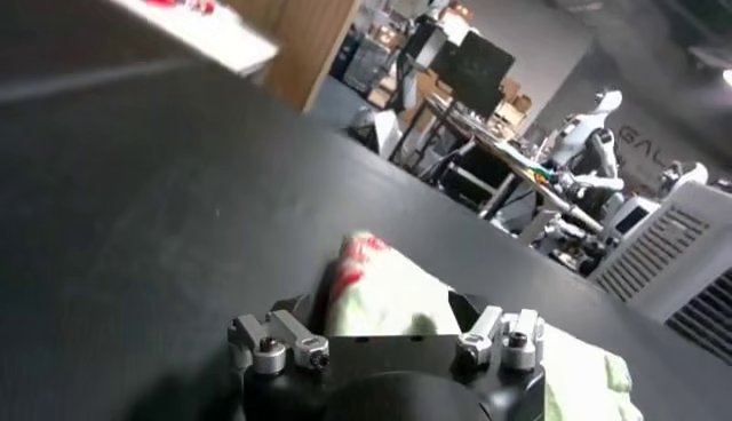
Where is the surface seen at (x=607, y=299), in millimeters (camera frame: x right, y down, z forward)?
(438, 158, 676)

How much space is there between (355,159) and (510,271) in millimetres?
262

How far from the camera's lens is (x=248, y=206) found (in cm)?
29.2

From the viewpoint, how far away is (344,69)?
615.2 cm

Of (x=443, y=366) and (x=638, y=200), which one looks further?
(x=638, y=200)

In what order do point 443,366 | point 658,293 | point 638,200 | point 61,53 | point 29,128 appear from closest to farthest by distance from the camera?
1. point 443,366
2. point 29,128
3. point 61,53
4. point 658,293
5. point 638,200

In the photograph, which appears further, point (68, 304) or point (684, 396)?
point (684, 396)

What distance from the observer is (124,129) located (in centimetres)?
28.3

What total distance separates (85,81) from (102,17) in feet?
0.664

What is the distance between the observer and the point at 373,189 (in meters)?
0.477

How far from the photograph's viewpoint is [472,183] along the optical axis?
4.101 meters

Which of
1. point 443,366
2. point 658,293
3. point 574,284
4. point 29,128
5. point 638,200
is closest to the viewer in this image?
point 443,366

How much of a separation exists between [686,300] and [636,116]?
7101 millimetres

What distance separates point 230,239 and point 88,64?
235 millimetres

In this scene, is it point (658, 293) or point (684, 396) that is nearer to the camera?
point (684, 396)

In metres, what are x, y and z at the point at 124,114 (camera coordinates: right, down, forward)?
(-0.194, -0.077, 0.298)

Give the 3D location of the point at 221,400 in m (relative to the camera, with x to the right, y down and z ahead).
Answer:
(-0.062, 0.081, 0.160)

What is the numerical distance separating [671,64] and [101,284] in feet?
28.241

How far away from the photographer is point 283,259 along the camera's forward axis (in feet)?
0.862

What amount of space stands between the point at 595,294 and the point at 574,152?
242.5 cm

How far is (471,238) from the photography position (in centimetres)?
52.8

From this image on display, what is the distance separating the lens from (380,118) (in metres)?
3.242

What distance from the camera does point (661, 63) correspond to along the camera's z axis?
254.04 inches
